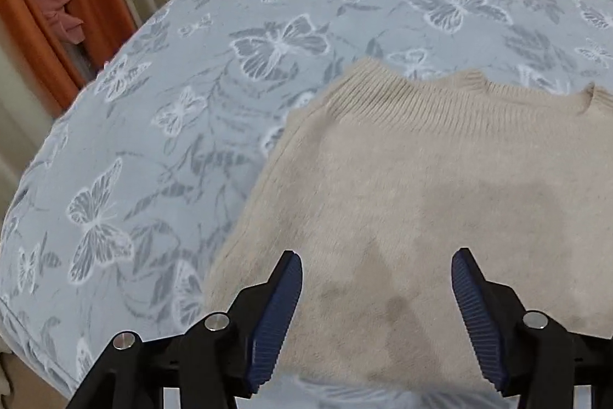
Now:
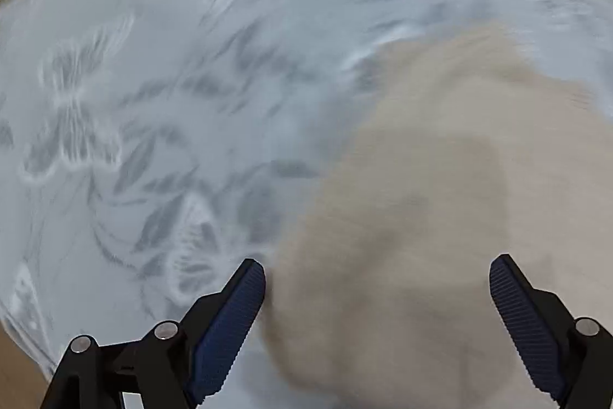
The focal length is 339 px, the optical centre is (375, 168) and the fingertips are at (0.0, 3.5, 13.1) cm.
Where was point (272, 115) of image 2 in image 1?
[221, 193]
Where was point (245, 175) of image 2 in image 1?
[210, 238]
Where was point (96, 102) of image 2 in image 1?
[110, 221]
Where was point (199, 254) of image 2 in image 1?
[190, 297]
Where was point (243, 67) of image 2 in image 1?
[197, 169]
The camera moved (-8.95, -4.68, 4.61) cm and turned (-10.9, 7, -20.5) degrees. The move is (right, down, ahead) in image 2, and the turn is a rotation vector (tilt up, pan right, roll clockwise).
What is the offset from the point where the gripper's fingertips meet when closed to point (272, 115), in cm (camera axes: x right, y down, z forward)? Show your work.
Match in image 1: (221, 193)
Lens distortion: too large to triangulate
Depth ≈ 19.7 cm
Right of the camera ≈ -6.2 cm
Down from the camera ≈ -3.2 cm
From the fingertips = (right, down, depth) − fingertips = (-6.2, -3.2, 19.7) − (0.0, 3.5, 13.1) = (-6.2, -6.7, 6.6) cm
Would the fingertips close on that exact spot? no
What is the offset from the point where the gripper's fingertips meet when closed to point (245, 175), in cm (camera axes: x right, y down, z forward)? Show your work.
Match in image 1: (210, 238)
Lens distortion: too large to triangulate
Depth ≈ 17.9 cm
Right of the camera ≈ -7.2 cm
Down from the camera ≈ 0.4 cm
From the fingertips = (right, down, depth) − fingertips = (-7.2, 0.4, 17.9) − (0.0, 3.5, 13.1) = (-7.2, -3.1, 4.8) cm
Would the fingertips close on that exact spot? no
